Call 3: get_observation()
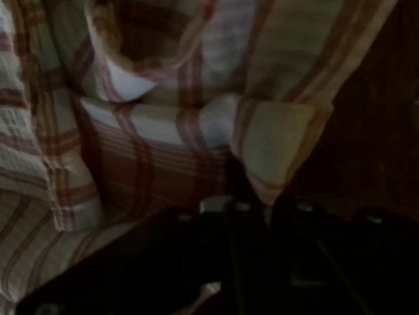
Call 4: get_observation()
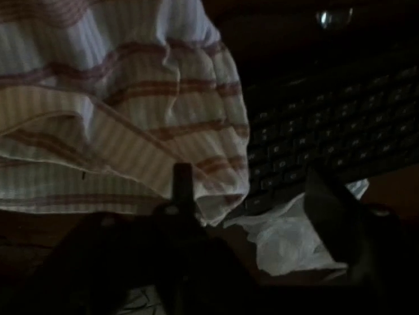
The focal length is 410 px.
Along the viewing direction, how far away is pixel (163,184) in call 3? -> I'd say 193 mm.
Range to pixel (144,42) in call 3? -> It's about 174 mm away.
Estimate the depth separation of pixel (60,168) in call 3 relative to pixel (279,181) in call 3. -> About 61 mm.
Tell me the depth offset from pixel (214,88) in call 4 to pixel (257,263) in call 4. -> Pixel (257,263) in call 4 sits 222 mm further back.
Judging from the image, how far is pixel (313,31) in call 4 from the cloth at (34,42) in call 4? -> Just about 173 mm.
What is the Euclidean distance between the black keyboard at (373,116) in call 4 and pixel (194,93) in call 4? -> Straight line: 149 mm.
